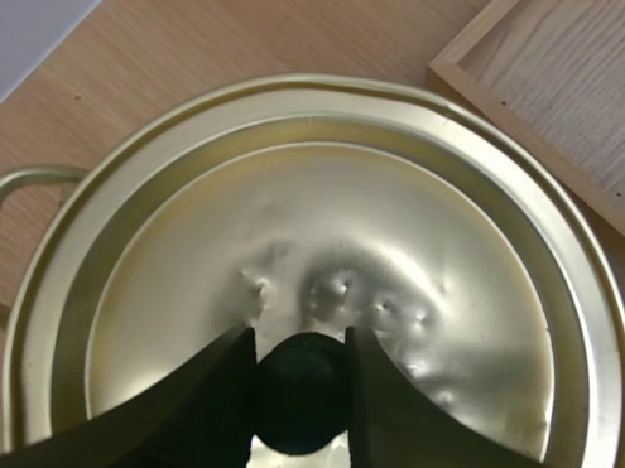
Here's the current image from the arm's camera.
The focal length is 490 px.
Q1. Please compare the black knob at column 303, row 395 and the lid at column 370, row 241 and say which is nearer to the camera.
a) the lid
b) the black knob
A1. b) the black knob

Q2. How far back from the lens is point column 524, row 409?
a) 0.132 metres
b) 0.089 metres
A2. a) 0.132 metres

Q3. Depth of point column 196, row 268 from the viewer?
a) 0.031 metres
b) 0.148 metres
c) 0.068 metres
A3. b) 0.148 metres

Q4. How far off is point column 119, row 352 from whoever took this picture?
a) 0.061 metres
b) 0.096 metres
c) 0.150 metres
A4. c) 0.150 metres

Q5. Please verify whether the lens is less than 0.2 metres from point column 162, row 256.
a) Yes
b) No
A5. a) Yes

